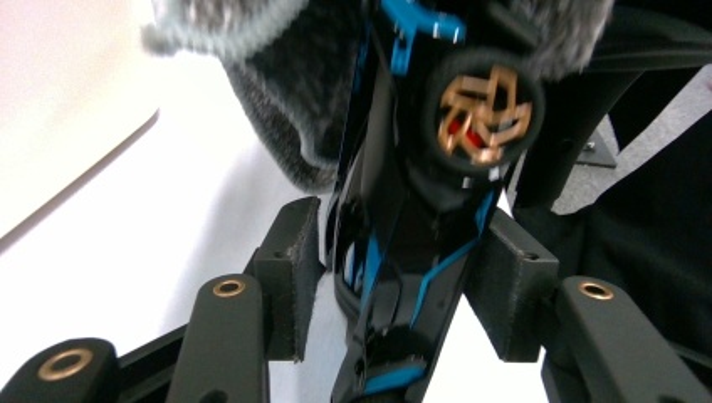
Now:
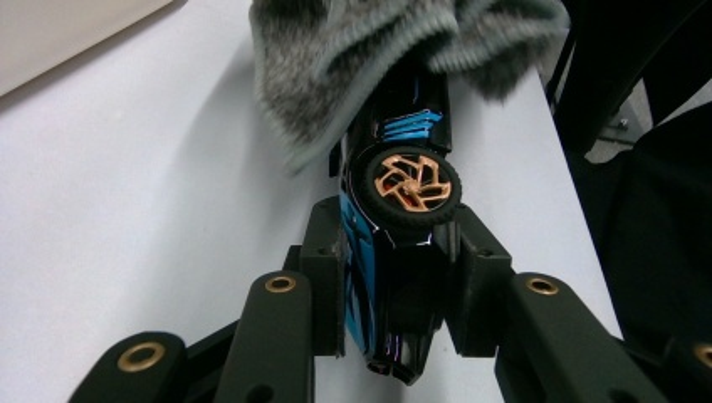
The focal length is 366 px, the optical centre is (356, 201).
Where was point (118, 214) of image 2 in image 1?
hidden
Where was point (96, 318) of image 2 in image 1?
out of view
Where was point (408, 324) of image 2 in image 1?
moved
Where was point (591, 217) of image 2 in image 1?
hidden
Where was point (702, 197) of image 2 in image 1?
[656, 270]
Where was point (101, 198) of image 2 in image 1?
hidden
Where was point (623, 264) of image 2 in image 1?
hidden
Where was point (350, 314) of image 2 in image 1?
on the gripper
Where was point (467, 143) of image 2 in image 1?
hidden
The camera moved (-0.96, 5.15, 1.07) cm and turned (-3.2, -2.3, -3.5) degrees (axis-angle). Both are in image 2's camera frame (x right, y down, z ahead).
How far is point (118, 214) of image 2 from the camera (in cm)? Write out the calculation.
Same point in image 1: hidden, so can't triangulate
Estimated depth ≈ 14.5 cm
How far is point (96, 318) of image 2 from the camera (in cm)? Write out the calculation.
Same point in image 1: out of view, so can't triangulate
Estimated depth ≈ 12.1 cm
